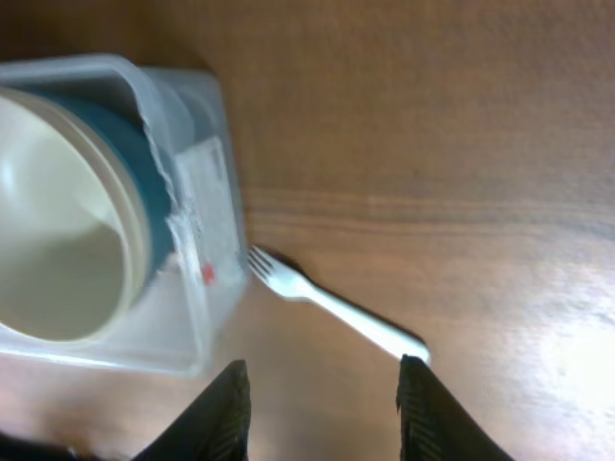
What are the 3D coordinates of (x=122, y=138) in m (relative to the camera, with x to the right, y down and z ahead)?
(-0.113, -0.056, 0.255)

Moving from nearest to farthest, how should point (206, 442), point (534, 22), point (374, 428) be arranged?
1. point (206, 442)
2. point (534, 22)
3. point (374, 428)

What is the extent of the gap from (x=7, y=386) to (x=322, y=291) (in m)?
0.442

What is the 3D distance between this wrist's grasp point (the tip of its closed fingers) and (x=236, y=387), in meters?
0.021

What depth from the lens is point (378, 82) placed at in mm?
259

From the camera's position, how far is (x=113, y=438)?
1.615ft

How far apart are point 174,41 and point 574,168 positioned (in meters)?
0.270

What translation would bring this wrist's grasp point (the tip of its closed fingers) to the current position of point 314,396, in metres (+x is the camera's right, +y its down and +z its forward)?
(0.005, 0.116, 0.282)

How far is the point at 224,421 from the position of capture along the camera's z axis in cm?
7.2

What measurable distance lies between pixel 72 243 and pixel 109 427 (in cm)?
26.9

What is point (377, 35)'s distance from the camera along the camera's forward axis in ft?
0.816

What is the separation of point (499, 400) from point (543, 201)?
0.166 meters

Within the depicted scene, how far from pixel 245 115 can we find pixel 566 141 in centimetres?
20.4

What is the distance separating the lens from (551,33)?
0.738 feet

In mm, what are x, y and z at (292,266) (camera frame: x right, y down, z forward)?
(-11, 29, 329)

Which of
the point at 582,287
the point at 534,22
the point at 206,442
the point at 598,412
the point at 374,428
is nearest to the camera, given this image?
the point at 206,442

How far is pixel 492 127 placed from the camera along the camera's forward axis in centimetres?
25.1

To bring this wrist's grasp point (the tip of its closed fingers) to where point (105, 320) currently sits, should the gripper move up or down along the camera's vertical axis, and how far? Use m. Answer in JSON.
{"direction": "down", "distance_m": 0.025}

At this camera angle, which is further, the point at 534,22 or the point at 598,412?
the point at 598,412

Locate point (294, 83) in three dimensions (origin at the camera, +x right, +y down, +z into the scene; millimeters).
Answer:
(-9, -96, 273)

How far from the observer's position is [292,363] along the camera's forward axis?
0.369m

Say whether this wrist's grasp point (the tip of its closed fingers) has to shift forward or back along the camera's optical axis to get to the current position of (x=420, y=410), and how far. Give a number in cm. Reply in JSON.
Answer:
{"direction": "back", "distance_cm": 2.2}

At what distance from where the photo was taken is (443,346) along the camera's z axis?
0.320 meters

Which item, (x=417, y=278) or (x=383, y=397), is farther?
(x=383, y=397)

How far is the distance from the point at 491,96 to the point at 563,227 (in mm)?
96

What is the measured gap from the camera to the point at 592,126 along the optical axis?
0.236m

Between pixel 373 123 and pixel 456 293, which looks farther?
pixel 456 293
